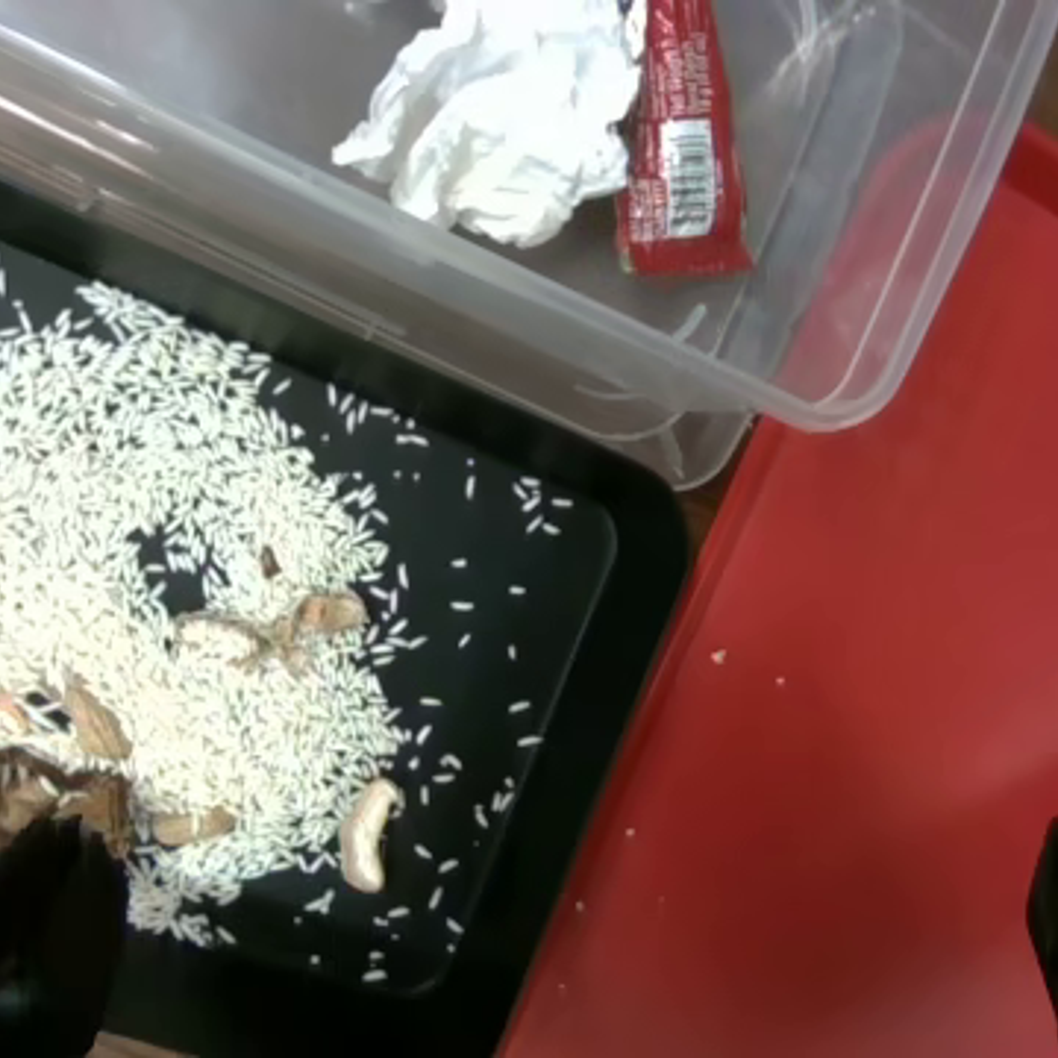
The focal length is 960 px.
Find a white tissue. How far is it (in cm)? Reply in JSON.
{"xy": [489, 136], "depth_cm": 26.0}
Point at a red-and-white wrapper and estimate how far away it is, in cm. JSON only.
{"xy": [683, 201], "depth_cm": 28.0}
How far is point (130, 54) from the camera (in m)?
0.266
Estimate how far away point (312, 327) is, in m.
0.268
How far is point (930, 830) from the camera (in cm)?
33.6
